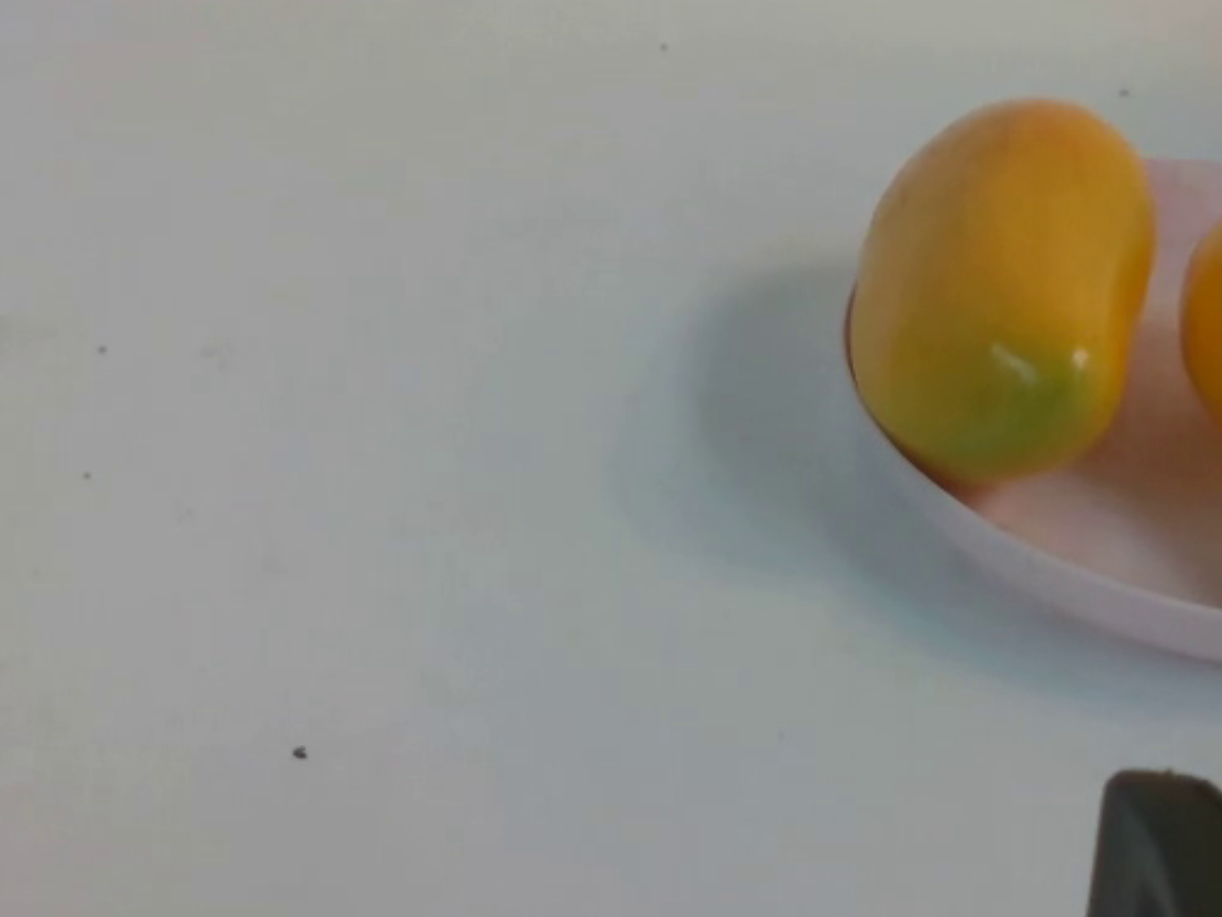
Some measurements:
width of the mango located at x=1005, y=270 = 0.059m
